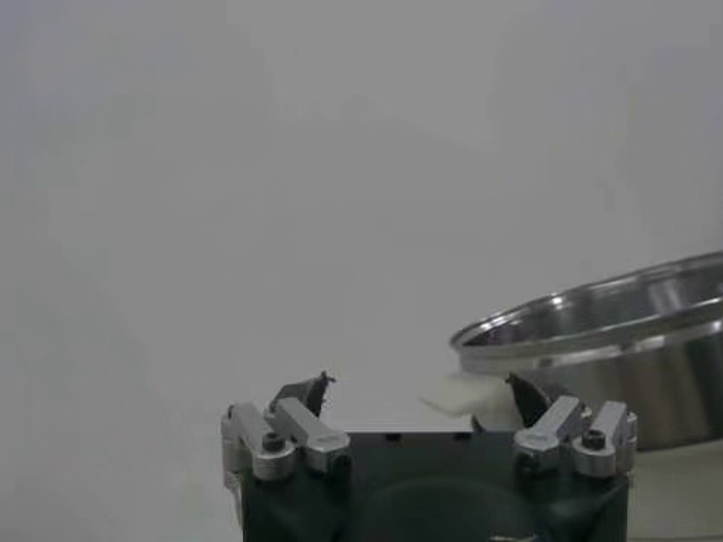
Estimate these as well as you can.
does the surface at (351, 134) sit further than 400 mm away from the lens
yes

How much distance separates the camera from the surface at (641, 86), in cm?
around 78.9 cm

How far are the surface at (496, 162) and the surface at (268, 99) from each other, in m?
around 0.356 m

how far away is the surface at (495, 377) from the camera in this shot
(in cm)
around 31.3 cm

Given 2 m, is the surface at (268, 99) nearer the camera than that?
yes

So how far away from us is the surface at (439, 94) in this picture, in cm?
around 73.8 cm

